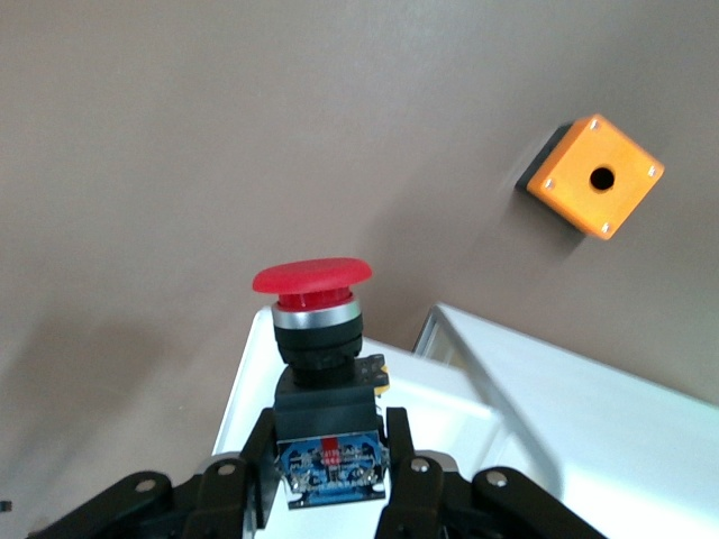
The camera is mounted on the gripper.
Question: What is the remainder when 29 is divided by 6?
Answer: The remainder when 29 is divided by 6 is 5.

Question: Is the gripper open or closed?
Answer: Closed around an object

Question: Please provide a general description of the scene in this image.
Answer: A black gripper holds a device with a red mushroom-shaped push button on top and a blue circuit board visible below it. An orange and black box with a round hole in its face rests on a plain greyish-brown surface. White, box-like objects are visible behind the gripper, towards the lower right.

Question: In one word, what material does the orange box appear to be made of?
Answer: Plastic

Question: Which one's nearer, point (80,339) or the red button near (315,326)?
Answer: The red button near (315,326) is nearer.

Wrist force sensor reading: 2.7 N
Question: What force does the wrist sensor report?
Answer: The wrist sensor reports a force of 2.7 N.

